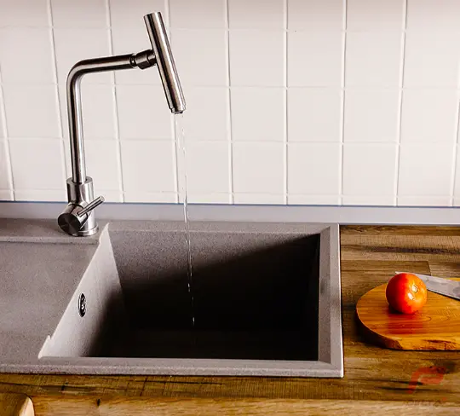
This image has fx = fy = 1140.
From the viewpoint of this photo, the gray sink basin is 2.02 m away.
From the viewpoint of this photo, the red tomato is 1.67 m away.
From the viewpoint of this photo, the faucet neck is 1.83 m away.
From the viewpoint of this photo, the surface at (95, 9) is 1.92 m away.
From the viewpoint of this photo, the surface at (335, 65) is 1.92 m away.
